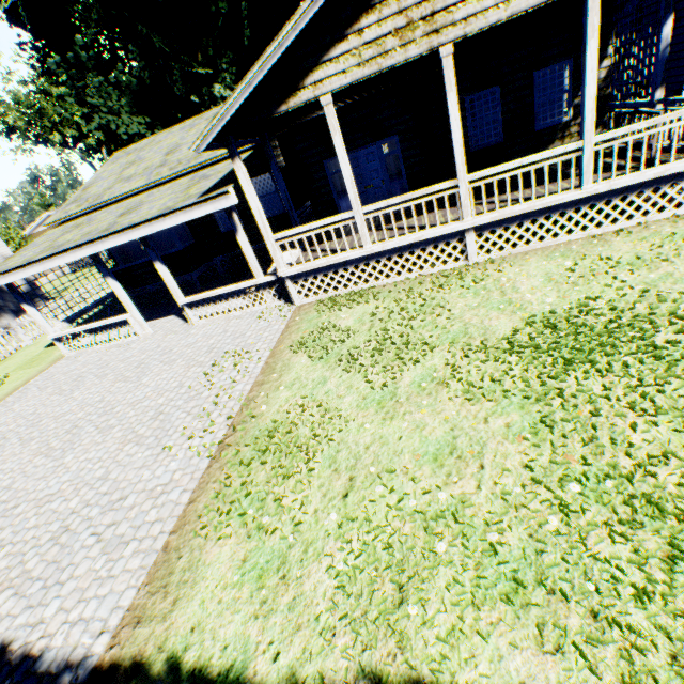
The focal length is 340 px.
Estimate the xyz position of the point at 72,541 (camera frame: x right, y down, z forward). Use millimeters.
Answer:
(-3930, 2903, 4980)

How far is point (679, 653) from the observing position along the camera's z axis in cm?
235

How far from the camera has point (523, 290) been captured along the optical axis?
6945mm

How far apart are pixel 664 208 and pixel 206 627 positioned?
38.4ft

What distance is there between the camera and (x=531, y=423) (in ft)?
13.9

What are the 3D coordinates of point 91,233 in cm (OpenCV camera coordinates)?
(-766, -332, 1045)

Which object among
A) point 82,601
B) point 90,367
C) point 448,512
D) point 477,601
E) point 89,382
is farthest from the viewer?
point 90,367

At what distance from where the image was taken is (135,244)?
1738cm

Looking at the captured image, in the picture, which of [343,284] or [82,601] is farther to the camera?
[343,284]

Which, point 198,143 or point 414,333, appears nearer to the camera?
point 414,333

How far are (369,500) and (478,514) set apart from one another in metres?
1.19

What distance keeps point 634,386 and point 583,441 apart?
3.82ft

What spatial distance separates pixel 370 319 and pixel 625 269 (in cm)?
499

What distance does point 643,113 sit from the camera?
7926 millimetres

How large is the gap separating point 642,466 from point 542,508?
3.46 ft

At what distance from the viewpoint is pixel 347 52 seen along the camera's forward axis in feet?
22.5

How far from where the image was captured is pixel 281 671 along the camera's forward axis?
9.65ft

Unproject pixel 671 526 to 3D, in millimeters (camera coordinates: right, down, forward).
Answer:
(2819, 1576, 2924)

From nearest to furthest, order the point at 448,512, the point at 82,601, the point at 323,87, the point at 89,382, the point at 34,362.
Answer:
the point at 448,512 < the point at 82,601 < the point at 323,87 < the point at 89,382 < the point at 34,362

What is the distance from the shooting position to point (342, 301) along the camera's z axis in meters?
9.32

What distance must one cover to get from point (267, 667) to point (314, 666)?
1.45 ft

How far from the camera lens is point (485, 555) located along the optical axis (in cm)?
317
